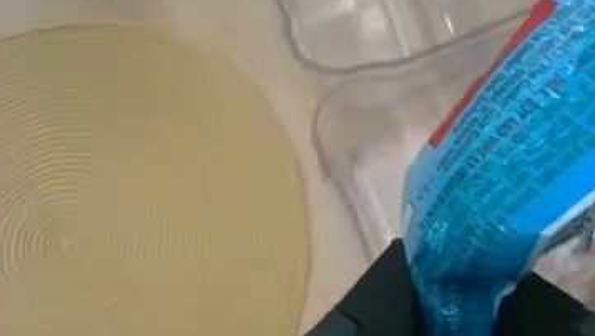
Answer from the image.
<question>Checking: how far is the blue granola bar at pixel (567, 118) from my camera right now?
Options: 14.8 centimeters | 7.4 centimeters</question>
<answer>7.4 centimeters</answer>
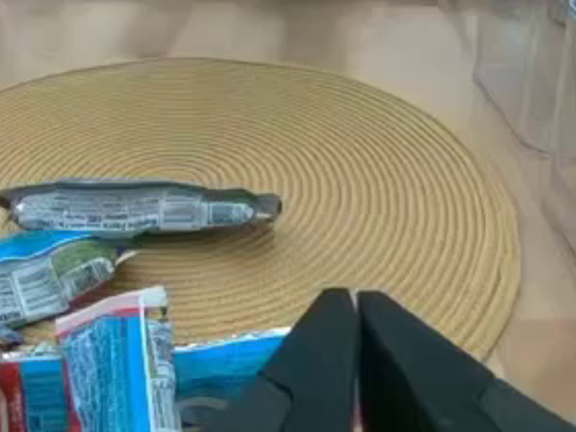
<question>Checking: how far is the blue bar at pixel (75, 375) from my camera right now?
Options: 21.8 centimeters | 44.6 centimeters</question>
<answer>21.8 centimeters</answer>
